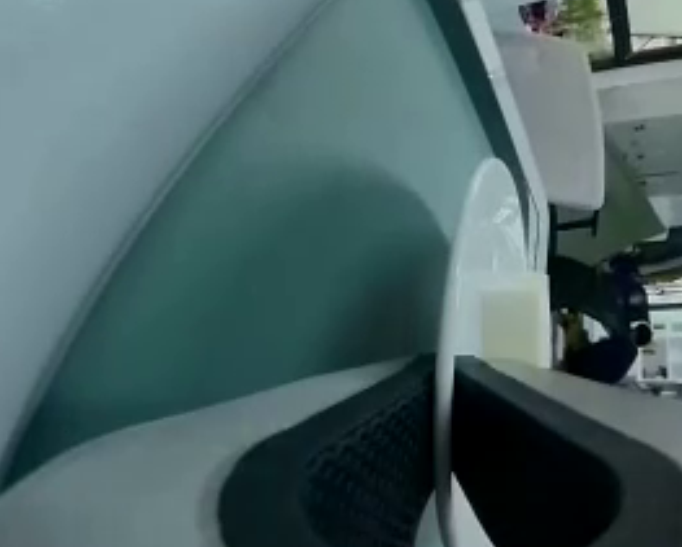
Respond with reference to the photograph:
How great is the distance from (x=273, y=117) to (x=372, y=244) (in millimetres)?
64

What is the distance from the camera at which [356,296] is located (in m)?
0.15

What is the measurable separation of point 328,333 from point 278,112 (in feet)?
0.24

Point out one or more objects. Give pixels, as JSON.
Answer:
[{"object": "food", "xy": [514, 322]}]

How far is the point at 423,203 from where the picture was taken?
0.18 metres

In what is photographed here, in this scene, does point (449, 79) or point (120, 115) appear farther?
point (449, 79)

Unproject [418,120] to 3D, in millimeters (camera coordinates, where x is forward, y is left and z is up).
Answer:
(178, -36, 74)

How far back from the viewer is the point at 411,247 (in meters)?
0.17

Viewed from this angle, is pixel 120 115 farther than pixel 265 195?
No

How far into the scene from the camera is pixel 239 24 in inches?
3.80

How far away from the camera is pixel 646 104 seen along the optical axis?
1.99 metres

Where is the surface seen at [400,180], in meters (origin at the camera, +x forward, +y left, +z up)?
(0.167, -0.025, 0.040)

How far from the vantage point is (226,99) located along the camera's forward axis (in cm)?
9.8

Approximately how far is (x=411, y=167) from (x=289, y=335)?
95 mm

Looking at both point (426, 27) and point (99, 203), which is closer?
point (99, 203)

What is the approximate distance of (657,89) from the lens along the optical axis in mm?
1977

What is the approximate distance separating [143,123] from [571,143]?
0.69 metres

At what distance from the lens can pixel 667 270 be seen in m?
3.11
